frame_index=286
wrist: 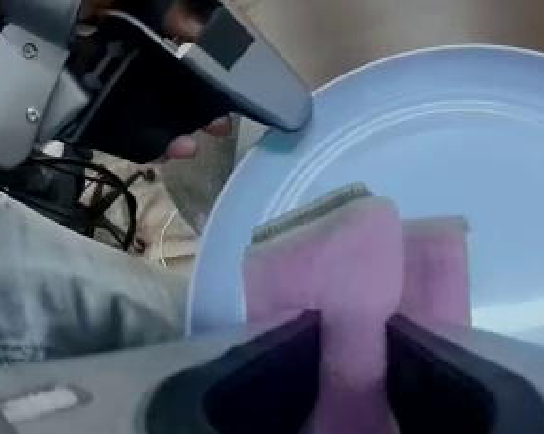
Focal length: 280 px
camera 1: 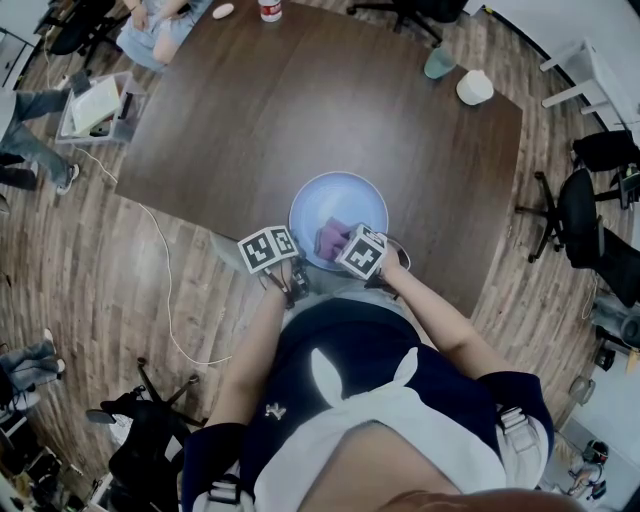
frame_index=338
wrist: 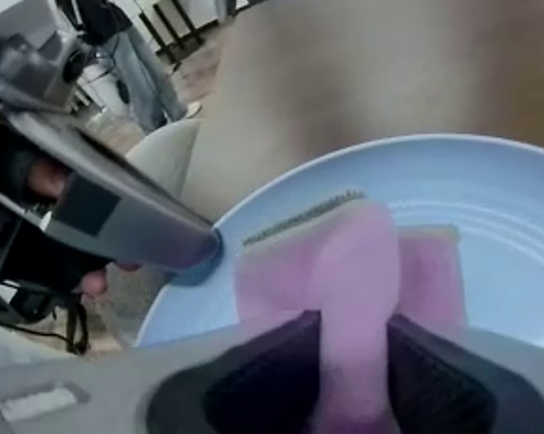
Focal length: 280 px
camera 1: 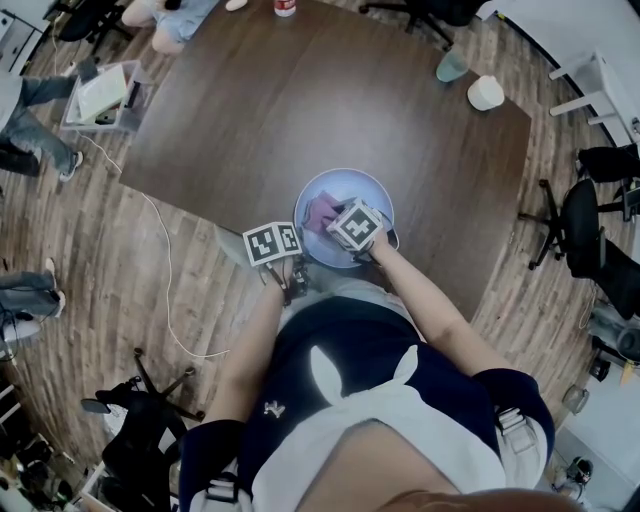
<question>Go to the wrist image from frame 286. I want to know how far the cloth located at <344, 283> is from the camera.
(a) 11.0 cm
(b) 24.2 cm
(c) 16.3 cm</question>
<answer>a</answer>
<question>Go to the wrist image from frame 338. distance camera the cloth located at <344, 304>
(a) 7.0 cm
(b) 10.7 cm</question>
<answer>b</answer>
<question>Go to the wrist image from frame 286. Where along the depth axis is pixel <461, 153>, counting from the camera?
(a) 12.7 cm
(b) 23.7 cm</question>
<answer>a</answer>
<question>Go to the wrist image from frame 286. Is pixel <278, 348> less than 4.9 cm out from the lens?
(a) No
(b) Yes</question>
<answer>a</answer>
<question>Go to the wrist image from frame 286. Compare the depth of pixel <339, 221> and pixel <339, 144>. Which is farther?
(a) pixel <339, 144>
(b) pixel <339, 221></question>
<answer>a</answer>
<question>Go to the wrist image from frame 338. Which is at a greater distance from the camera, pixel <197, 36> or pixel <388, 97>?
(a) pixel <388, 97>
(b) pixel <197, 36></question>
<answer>b</answer>
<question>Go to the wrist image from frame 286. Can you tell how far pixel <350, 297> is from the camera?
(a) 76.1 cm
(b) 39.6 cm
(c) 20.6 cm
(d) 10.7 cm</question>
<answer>d</answer>
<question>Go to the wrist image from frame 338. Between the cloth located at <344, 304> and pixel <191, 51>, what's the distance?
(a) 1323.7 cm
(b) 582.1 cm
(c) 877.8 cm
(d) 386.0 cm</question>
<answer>d</answer>
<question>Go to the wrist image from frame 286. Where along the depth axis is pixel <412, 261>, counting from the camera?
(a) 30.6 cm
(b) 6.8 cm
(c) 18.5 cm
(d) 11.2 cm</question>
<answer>d</answer>
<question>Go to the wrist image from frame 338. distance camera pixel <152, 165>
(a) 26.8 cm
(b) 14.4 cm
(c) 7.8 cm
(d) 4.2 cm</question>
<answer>a</answer>
